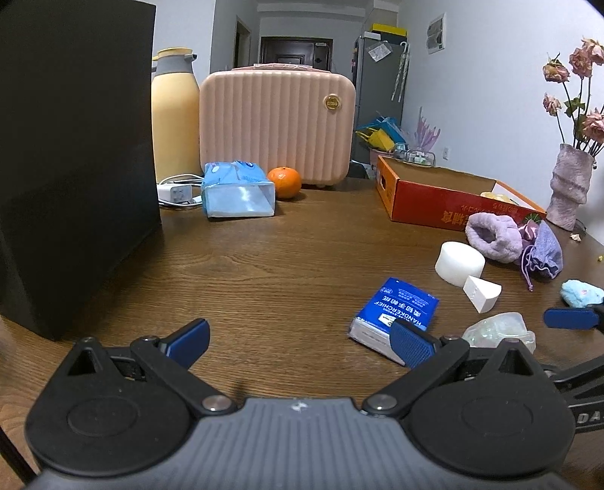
The pink ribbed case at pixel (278, 124) is how far from the camera in cm? Answer: That's 48.8 cm.
the depth at the yellow flask at pixel (176, 116) in cm? Answer: It's about 49.0 cm away.
Depth estimate for the white charger at pixel (176, 192), please. Report lengths in cm. Answer: It's roughly 42.7 cm from the lens.
what is distance of the tall black paper bag at pixel (75, 150) to the camera
Report lengths in cm. Answer: Close to 18.5 cm.
What's the camera depth reading for the blue tissue pack at pixel (235, 190) in cm? Answer: It's about 38.6 cm away.
The spot at pixel (449, 187) — depth in cm? Answer: The spot at pixel (449, 187) sits about 60.2 cm away.
Tell me the distance from the viewpoint to the spot at pixel (348, 304). Report lengths in cm. Answer: About 25.7 cm from the camera.
